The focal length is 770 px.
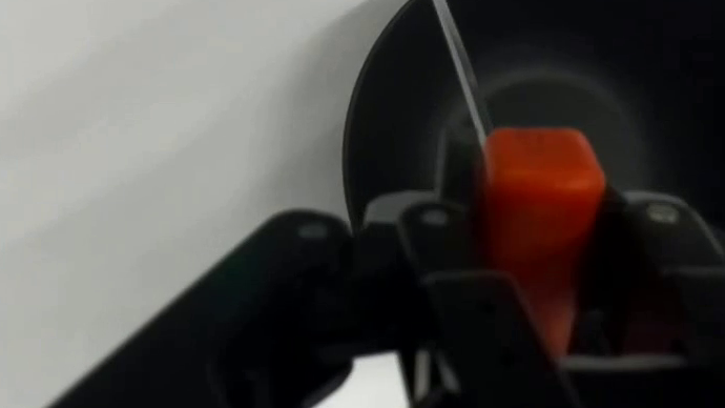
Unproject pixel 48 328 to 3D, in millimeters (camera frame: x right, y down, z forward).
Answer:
(-149, 59, 374)

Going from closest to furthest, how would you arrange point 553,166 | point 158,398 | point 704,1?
1. point 158,398
2. point 553,166
3. point 704,1

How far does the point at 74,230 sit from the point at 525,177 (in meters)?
0.294

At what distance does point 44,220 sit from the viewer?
0.376m

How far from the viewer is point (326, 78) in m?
0.379

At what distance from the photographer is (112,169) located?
1.236ft

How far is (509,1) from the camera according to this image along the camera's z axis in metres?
0.337

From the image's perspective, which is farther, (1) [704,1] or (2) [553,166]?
(1) [704,1]

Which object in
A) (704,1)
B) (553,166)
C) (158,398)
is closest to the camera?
(158,398)

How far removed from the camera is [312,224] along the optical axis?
12.4 centimetres

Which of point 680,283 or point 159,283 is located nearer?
point 680,283

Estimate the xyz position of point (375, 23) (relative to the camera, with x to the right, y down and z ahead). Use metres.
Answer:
(0.007, -0.090, 0.381)

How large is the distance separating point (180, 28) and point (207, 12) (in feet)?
0.052

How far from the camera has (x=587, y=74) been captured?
1.202ft

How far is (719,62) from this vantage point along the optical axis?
337 mm

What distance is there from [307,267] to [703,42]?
0.286 meters

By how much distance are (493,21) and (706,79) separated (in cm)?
10.0

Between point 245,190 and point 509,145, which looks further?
point 245,190

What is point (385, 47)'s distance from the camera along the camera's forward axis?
318 mm

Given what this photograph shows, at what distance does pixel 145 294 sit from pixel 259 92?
0.112 meters

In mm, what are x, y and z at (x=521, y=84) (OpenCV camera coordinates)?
(77, -58, 369)

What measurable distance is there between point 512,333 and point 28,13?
0.347 metres

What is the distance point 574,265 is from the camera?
14.0 cm
